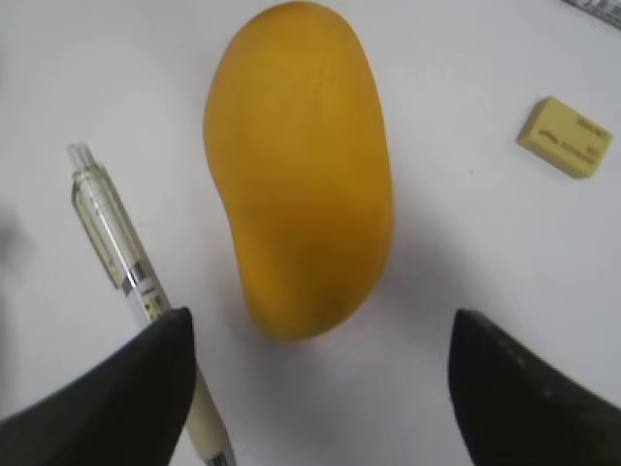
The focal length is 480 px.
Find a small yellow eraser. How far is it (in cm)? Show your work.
Position in the image: (557, 133)
Edges: (530, 117), (601, 160)
Span in the image = sqrt((601 - 530)**2 + (160 - 117)**2) = 83 px
Real span ~ 3.4 cm
Distance from the camera = focal length * real span / span in the image = 480 * 3.4 / 83 = 19.7 cm
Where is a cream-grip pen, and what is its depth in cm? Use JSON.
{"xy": [100, 209], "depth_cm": 18.7}
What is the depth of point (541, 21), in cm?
21.1
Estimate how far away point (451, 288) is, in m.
0.205
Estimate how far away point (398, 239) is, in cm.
20.4
